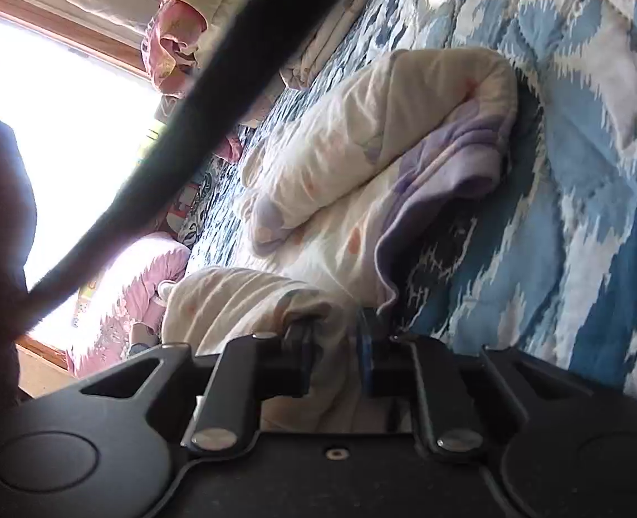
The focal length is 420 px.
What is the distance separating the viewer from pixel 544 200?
100 millimetres

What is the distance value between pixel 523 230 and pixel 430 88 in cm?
5.8

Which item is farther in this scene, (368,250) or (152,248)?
(152,248)

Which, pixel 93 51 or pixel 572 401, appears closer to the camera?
pixel 572 401

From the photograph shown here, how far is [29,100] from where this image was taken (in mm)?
1547

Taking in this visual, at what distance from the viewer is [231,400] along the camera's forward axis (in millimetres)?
72

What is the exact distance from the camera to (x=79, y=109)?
165.7 centimetres

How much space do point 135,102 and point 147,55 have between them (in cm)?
103.8

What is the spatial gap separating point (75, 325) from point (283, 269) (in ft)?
6.154

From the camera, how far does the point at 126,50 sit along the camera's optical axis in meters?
1.599

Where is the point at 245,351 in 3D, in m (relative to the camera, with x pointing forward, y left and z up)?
(0.093, 0.017, -0.021)

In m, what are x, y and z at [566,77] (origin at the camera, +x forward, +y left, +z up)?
(0.102, -0.076, 0.054)

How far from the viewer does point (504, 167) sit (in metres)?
0.118

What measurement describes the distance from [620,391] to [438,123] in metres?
0.102

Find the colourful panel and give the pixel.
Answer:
[194,192]

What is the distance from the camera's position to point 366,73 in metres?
0.146

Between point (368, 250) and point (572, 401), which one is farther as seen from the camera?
point (368, 250)

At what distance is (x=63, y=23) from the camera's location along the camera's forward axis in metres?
1.465
